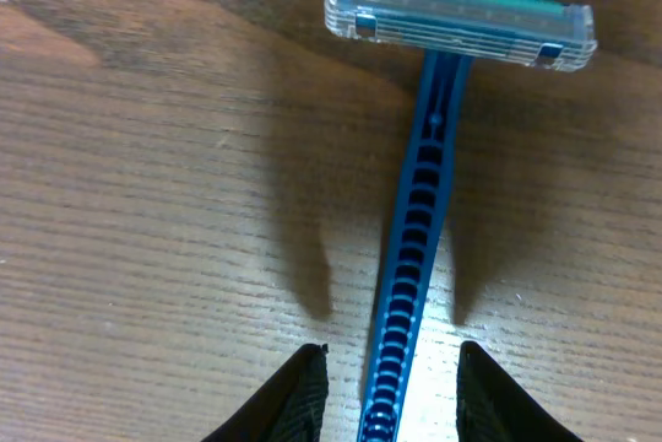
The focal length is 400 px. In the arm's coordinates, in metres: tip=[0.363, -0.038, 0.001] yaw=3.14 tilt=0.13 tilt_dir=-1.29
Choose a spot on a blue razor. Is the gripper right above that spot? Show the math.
Blue razor: pixel (413, 246)
Going straight down, the gripper lands at: (377, 355)
Gap right in the image ≈ 0.008 m
Gap up in the image ≈ 0.029 m
Image right, in the arm's axes = (cos(yaw), sin(yaw)) = (cos(3.14), sin(3.14)) = (-1.000, 0.002)
Image up, in the arm's axes = (-sin(yaw), cos(yaw)) = (-0.002, -1.000)
Move = gap right × image right + gap up × image up = 0.008 × (-1.000, 0.002) + 0.029 × (-0.002, -1.000) = (-0.008, -0.029) m
Target = tip + move = (0.363, -0.038) + (-0.008, -0.029) = (0.355, -0.067) m
Distance to move = √((-0.008)² + (-0.029)²) = 0.030 m
Lined up (within 0.02 m)? 0.030 ≥ 0.02, so no
